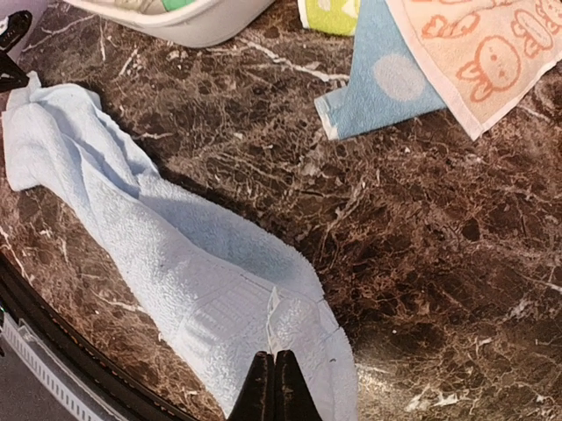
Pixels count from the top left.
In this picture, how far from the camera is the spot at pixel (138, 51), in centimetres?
It's 30.4 cm away.
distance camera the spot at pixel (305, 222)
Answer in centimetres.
22.6 cm, roughly.
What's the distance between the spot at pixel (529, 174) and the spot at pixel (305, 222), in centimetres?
19.4 cm or so.
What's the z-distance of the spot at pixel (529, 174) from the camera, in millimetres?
I'd estimate 181 mm.
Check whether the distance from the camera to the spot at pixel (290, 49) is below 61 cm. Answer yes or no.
yes
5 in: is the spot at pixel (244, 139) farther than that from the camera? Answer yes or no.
yes
